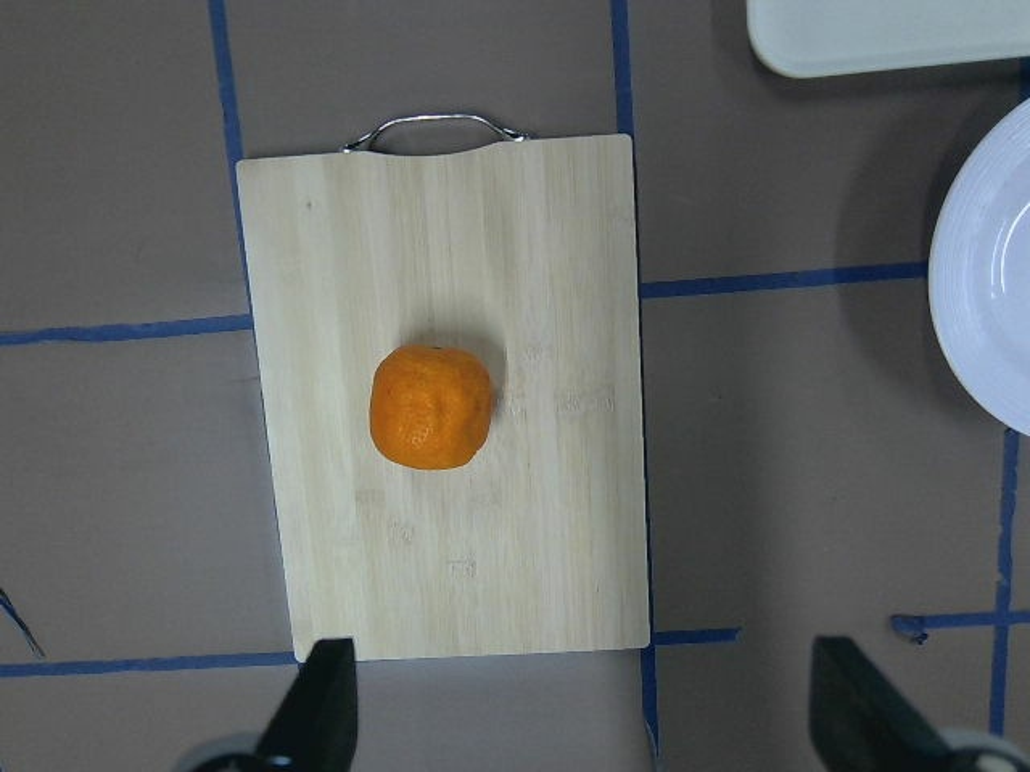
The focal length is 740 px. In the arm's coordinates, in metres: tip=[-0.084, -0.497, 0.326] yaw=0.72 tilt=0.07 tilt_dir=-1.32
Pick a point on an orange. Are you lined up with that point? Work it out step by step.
Orange: at (430, 409)
Where the gripper would land: (556, 393)
Error right in the picture: about -0.070 m
Error up in the picture: about 0.003 m
Picture right, in the arm's axes = (cos(yaw), sin(yaw)) = (cos(0.72), sin(0.72)) = (0.752, 0.659)
Picture up, in the arm's axes = (-sin(yaw), cos(yaw)) = (-0.659, 0.752)
Move = error right * picture right + error up * picture up = -0.070 * (0.752, 0.659) + 0.003 * (-0.659, 0.752) = (-0.055, -0.044) m
New position = tip + move = (-0.084, -0.497) + (-0.055, -0.044) = (-0.139, -0.541) m
Length of the move = sqrt((-0.055)^2 + (-0.044)^2) = 0.070 m
Lined up (within 0.02 m)? 0.070 >= 0.02, so no
